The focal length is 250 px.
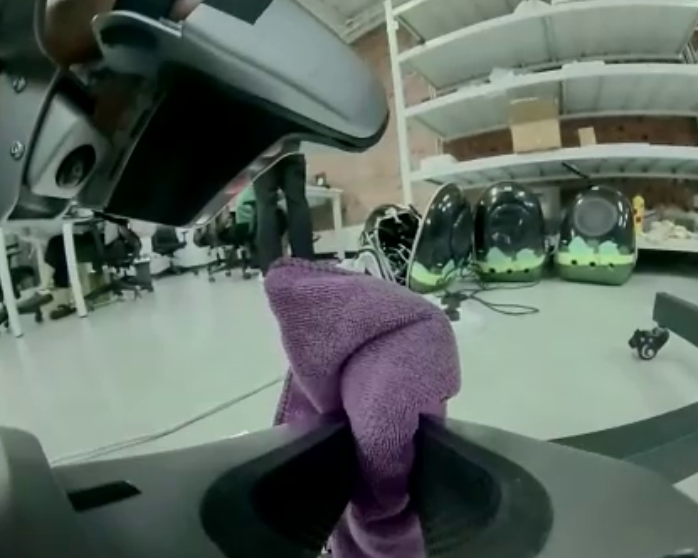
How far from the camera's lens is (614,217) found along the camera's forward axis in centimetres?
63.8

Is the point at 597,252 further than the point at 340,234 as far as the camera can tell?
No

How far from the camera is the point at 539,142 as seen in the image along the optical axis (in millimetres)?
958

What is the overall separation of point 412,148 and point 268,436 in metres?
2.505

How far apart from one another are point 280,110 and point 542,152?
143.4 centimetres

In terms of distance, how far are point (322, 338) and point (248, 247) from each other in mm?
2390

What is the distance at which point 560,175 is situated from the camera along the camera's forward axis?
1334 millimetres

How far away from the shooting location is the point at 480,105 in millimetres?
1247

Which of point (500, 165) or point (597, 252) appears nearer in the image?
point (597, 252)

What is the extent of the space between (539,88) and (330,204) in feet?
7.711

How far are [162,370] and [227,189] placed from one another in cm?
59.4

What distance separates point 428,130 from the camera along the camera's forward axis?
1.730m

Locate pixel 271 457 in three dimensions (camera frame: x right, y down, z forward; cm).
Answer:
(-2.4, 5.2, 6.6)

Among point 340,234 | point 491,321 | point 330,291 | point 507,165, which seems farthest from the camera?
point 340,234

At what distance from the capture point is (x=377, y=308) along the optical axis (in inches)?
3.80

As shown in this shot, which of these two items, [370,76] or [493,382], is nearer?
[370,76]

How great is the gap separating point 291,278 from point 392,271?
0.898 m

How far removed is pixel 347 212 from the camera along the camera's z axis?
2.846 meters

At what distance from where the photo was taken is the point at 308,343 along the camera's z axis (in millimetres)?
100

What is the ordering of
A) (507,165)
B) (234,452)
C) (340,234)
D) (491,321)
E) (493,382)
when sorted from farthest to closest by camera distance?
(340,234), (507,165), (491,321), (493,382), (234,452)

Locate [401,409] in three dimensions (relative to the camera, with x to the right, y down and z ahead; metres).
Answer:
(0.018, 0.048, 0.085)

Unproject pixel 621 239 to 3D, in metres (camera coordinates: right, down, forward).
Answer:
(0.992, -0.160, 0.623)

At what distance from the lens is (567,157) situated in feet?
2.925
